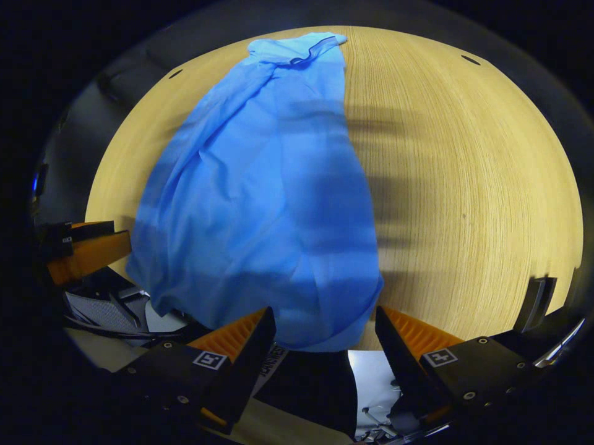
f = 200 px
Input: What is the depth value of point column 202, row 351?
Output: 2.8 inches
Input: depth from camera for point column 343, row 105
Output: 7.1 inches
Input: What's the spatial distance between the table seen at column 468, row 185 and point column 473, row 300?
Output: 5.0 inches
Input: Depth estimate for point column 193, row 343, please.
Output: 3.3 inches
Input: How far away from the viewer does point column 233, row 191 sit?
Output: 7.2 inches
